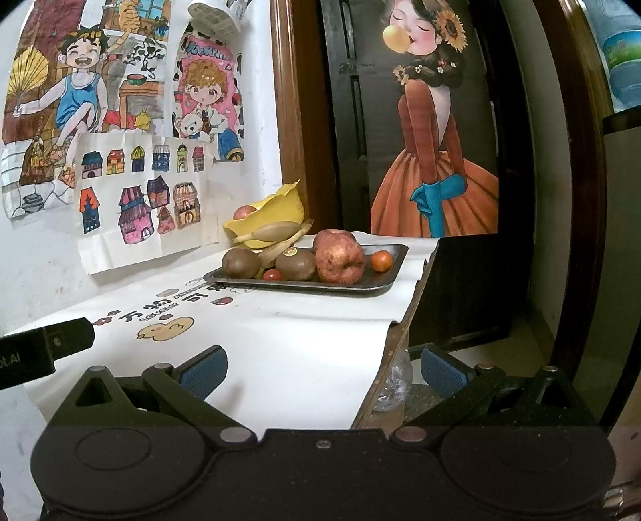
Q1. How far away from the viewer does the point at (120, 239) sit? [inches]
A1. Close to 18.8 inches.

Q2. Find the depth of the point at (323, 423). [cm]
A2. It's roughly 16.8 centimetres from the lens.

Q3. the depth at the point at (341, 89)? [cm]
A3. 93.8 centimetres from the camera.

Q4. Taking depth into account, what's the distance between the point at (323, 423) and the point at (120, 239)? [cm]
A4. approx 52.5 centimetres

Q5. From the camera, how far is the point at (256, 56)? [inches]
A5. It's 29.7 inches away.

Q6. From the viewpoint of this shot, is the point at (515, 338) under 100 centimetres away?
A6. no

